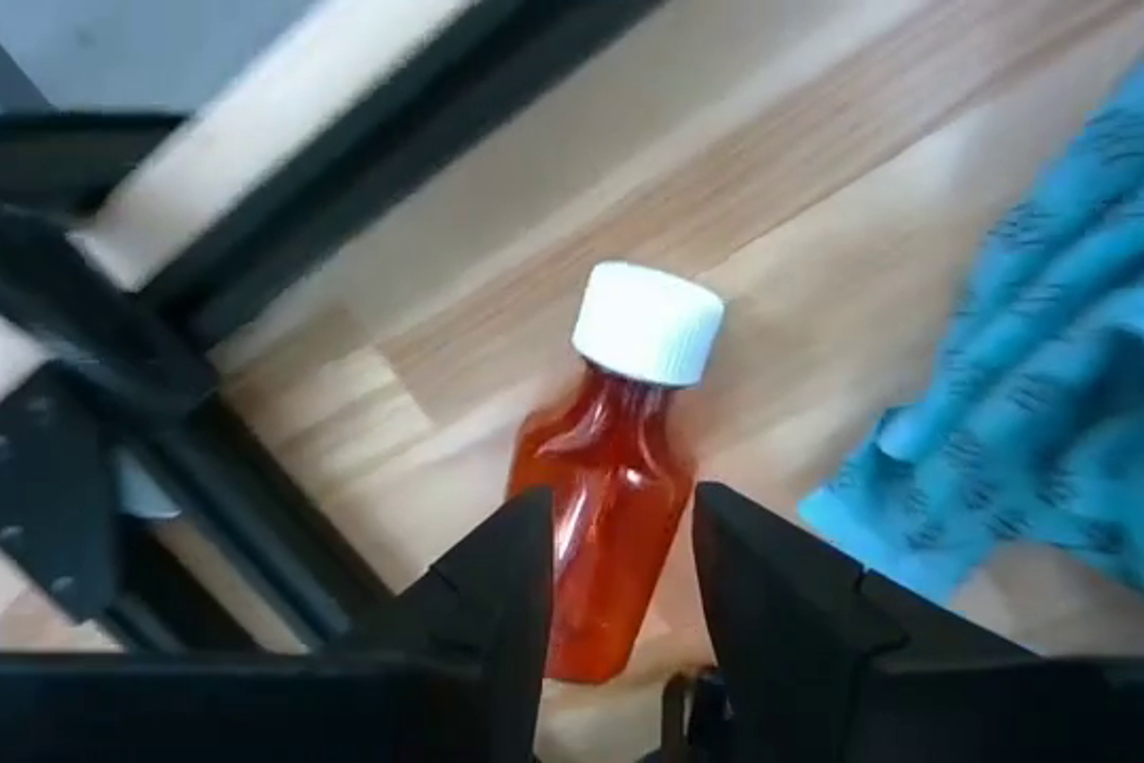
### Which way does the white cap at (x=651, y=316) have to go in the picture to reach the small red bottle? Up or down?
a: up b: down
b

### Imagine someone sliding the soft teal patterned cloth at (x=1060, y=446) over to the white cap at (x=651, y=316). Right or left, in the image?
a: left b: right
a

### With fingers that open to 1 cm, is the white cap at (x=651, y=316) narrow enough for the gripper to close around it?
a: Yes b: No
b

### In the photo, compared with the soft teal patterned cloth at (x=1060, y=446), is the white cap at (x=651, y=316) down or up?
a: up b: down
a

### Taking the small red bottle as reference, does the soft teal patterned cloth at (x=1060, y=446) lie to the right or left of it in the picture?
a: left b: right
b

